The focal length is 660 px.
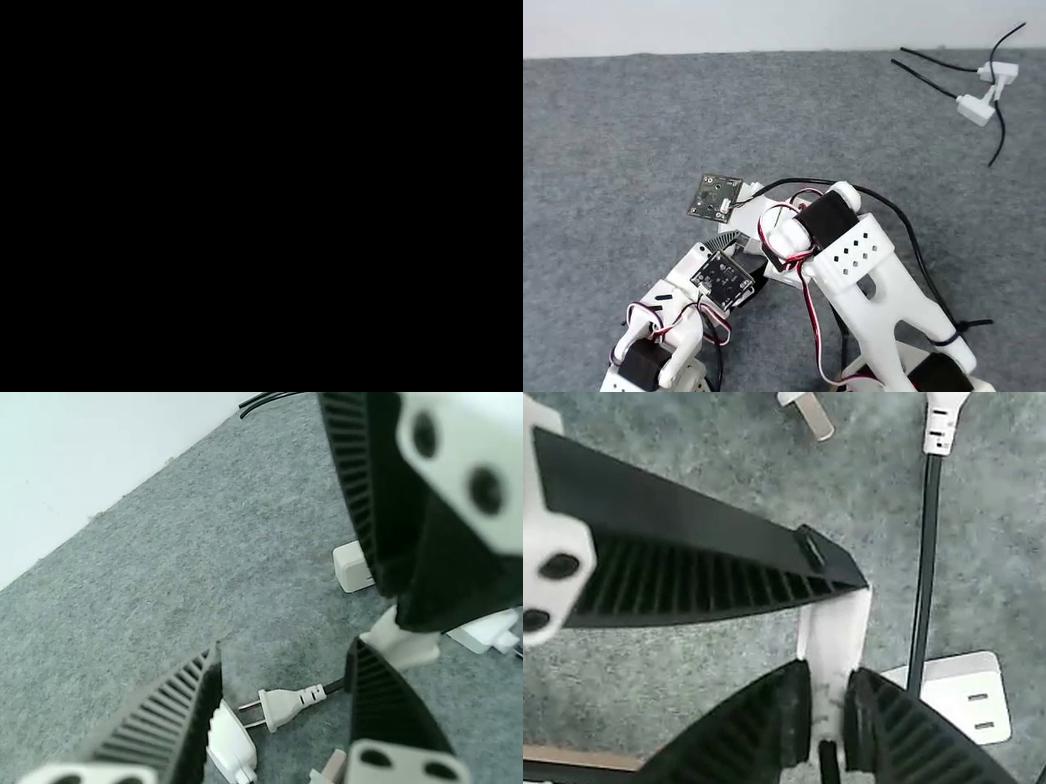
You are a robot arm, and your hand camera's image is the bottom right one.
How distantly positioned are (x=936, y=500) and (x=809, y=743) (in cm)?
12.7

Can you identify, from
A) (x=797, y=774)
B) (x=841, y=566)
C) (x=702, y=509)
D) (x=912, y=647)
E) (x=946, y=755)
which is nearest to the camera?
(x=946, y=755)

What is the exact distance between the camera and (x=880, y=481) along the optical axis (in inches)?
9.10

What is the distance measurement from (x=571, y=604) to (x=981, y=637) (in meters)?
0.183

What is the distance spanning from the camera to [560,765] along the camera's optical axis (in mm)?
269

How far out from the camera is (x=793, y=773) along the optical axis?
0.269 meters

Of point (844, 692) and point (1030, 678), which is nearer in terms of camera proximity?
point (844, 692)

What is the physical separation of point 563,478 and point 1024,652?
0.199 m

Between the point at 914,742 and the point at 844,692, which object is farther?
the point at 844,692

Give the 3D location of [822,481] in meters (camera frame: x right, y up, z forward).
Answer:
(0.013, 0.037, 0.232)

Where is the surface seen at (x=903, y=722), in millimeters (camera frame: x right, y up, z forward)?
(19, -22, 106)

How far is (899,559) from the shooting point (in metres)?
0.240

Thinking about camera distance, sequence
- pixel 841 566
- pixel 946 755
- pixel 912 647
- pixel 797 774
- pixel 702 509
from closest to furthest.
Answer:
pixel 946 755 < pixel 702 509 < pixel 841 566 < pixel 912 647 < pixel 797 774

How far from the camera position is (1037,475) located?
228 mm

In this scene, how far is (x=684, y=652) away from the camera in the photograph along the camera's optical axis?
253 mm

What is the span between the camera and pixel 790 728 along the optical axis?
11.1cm

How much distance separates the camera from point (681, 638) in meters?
0.252

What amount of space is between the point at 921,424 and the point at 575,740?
173 millimetres

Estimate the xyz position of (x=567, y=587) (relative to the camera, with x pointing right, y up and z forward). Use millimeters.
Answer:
(-29, 0, 97)

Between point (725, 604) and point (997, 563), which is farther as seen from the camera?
point (997, 563)

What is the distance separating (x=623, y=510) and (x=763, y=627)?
5.77 inches

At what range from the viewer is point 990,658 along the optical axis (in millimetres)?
237
